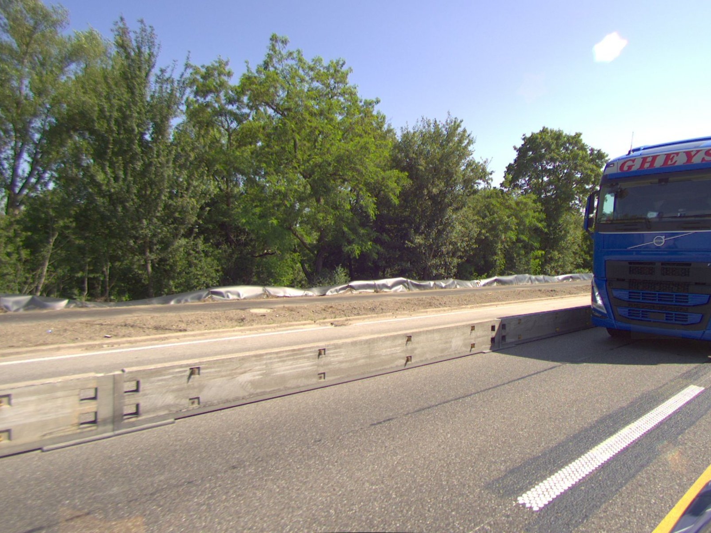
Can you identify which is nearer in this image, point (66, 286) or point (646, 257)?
point (646, 257)

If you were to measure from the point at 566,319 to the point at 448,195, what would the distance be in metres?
13.3

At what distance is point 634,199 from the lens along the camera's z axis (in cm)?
950

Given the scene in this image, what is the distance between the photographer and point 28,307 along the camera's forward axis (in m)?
11.6

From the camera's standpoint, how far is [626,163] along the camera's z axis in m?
8.09

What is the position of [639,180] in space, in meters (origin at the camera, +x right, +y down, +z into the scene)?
(5.25, -1.52, 7.96)

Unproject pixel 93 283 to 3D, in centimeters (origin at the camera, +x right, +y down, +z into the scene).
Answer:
(-892, 55, 1536)

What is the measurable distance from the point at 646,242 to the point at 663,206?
5.63 feet

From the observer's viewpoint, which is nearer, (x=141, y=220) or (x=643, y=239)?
(x=643, y=239)

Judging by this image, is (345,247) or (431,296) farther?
(345,247)

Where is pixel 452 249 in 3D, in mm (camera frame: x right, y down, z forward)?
(5148, -851, 23273)

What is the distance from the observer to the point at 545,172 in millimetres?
30241

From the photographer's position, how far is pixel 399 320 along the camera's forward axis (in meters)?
11.2

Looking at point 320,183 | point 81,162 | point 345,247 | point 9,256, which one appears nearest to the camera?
point 9,256

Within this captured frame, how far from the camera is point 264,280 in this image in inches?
746

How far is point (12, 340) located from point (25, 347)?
0.48 metres

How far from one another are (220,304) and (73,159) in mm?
7000

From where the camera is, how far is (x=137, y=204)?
14.7 m

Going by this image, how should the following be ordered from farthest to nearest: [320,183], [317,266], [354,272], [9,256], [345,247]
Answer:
[354,272], [317,266], [345,247], [320,183], [9,256]

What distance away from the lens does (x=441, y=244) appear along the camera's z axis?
78.6 ft

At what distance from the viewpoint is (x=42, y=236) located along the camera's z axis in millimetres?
13322

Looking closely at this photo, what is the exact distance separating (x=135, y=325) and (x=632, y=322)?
31.2 ft

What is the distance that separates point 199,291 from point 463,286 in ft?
40.0
